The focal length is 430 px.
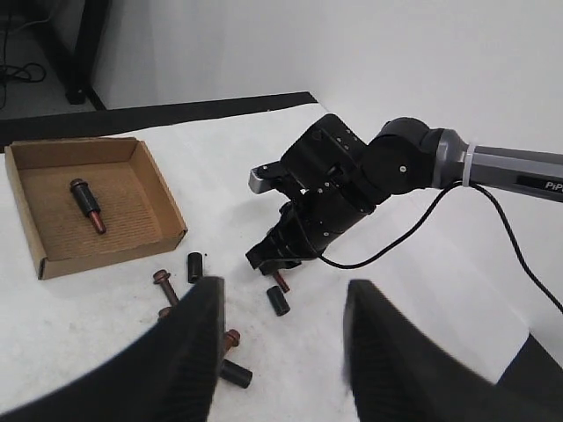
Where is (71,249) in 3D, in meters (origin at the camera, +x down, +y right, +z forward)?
(0.062, -0.228, 0.473)

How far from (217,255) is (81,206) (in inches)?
6.71

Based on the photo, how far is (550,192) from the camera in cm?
35.9

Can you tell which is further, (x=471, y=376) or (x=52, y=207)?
(x=52, y=207)

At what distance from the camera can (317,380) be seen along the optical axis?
0.504 meters

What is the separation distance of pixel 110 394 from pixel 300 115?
0.836 metres

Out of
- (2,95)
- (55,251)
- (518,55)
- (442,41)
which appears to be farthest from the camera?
(2,95)

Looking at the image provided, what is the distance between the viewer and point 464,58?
0.704 meters

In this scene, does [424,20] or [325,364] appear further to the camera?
[424,20]

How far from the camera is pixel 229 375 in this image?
450 millimetres

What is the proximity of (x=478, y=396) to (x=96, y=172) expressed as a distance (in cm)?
55.8

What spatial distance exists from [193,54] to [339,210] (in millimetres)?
911

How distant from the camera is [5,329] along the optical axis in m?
0.397

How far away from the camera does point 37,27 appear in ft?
5.841

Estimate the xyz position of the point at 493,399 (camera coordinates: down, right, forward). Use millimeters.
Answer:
(31, 32, 66)

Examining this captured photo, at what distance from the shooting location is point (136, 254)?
19.32 inches

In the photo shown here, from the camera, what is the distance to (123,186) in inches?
21.99

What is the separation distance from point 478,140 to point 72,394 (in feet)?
2.489

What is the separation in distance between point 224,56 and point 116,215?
2.311 feet

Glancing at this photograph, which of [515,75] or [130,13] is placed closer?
[515,75]

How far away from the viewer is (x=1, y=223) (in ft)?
1.505

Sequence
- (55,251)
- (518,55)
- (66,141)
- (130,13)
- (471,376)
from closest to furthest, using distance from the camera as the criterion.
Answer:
(471,376) → (55,251) → (66,141) → (518,55) → (130,13)

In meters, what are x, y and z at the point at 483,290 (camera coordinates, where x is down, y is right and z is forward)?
(0.171, 0.348, 0.758)
